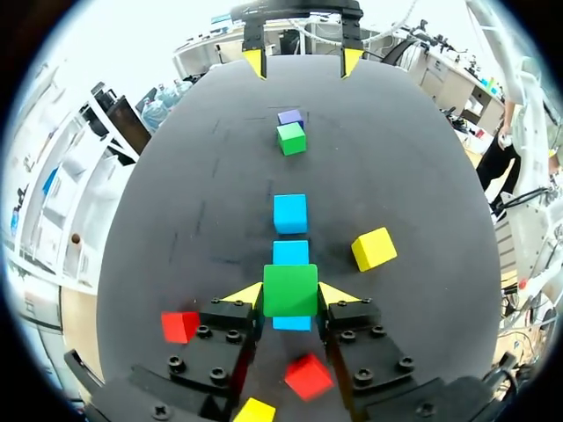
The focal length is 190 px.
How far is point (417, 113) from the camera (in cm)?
28.2
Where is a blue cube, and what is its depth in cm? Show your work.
Position in the image: (290, 207)
Endpoints: (290, 194), (290, 233)
Apparent size = 233 - 194 = 39 px
Actual size: about 3.8 cm
Distance from the camera = focal length * actual size / apparent size = 190 * 3.8 / 39 = 18.5 cm
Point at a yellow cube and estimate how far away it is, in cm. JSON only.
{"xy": [372, 248], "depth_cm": 15.1}
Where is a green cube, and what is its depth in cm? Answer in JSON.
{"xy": [290, 285], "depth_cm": 9.7}
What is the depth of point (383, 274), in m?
0.169
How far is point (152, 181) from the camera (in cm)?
24.7
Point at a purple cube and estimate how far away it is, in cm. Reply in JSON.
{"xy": [292, 116], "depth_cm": 23.4}
